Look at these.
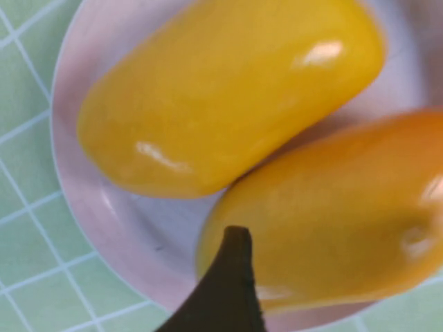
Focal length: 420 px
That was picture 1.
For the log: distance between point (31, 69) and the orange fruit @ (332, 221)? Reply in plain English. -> Roughly 17.2 cm in a straight line.
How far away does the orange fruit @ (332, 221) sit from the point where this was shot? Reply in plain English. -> Approximately 15.2 cm.
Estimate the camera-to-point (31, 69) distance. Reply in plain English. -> About 22.3 cm from the camera.
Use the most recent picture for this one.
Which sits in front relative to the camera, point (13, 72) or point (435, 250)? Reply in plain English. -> Point (435, 250) is nearer the lens.
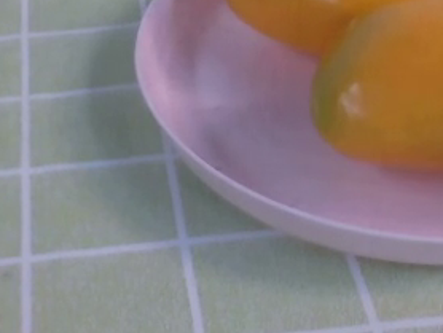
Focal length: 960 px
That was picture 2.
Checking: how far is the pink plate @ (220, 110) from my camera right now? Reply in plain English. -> Roughly 34.1 cm.
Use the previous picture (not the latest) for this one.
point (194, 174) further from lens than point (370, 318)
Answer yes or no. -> no
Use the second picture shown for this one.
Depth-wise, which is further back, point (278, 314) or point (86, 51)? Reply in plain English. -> Point (86, 51), by depth.
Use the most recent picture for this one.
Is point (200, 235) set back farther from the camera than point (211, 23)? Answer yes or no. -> no
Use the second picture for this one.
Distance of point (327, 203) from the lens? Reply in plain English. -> Close to 30.6 cm.
